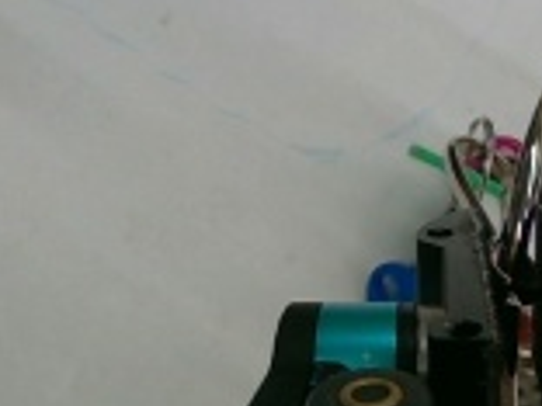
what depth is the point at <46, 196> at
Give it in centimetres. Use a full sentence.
The point at <46, 196> is at a depth of 21.1 cm.

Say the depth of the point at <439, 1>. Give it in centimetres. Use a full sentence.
In this image, the depth of the point at <439, 1> is roughly 21.0 cm.

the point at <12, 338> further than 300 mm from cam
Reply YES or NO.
NO

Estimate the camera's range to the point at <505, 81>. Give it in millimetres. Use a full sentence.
The z-distance from the camera to the point at <505, 81> is 199 mm.

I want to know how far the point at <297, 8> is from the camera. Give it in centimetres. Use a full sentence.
The estimated depth of the point at <297, 8> from the camera is 21.6 cm.

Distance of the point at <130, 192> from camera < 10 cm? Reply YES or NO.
NO

